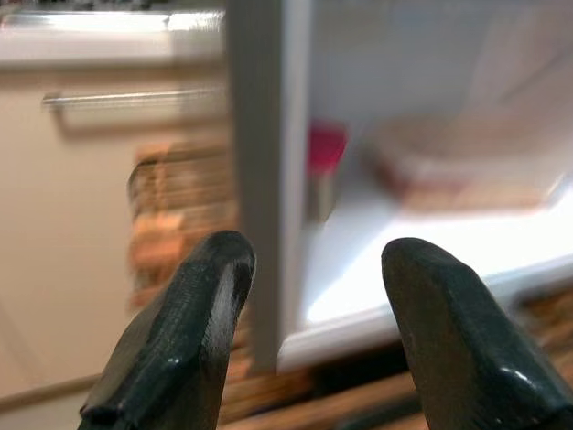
From the surface at 288,271 to the surface at 258,127 it is eight centimetres.
When the surface at 48,136 and the surface at 550,210 are compared by distance to the camera, the closer is the surface at 550,210.
The range from the camera to the surface at 481,227 is thirty-four centimetres.
The surface at 258,127 has a depth from the camera of sixteen centimetres.
The real-world distance between the surface at 151,166 and the surface at 481,227 is approximately forty-two centimetres.
From the camera's viewpoint, the closer of the surface at 151,166 and the surface at 288,271 is the surface at 288,271.
The vector from the surface at 48,136 to the surface at 550,210 has a length of sixty-two centimetres.
The surface at 412,240 lies at roughly ten centimetres from the camera.
